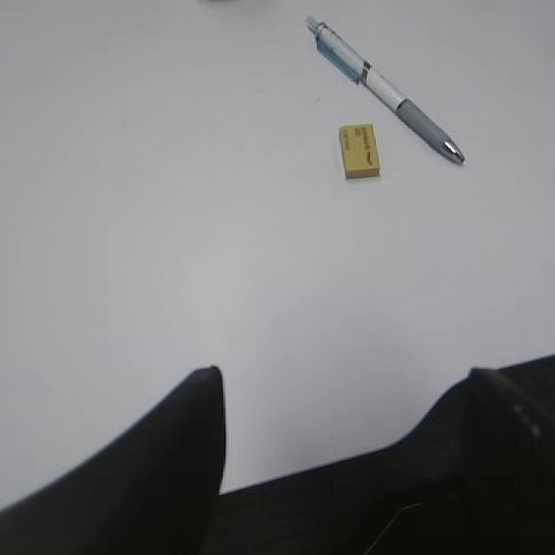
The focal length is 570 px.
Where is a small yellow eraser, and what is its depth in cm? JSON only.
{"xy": [359, 149], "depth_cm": 35.4}
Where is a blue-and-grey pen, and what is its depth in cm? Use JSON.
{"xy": [331, 45], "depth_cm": 38.6}
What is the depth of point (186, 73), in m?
0.381
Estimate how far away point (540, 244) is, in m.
0.348
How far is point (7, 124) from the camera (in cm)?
36.0
